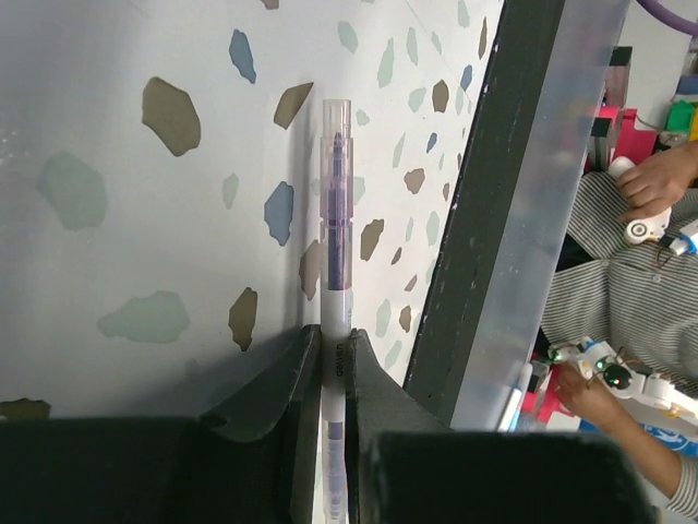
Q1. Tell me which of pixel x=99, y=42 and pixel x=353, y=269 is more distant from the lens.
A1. Probably pixel x=353, y=269.

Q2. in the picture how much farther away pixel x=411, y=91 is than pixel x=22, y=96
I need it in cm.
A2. Roughly 10.6cm.

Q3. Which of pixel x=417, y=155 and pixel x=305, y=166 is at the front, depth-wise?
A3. Pixel x=305, y=166 is the nearer one.

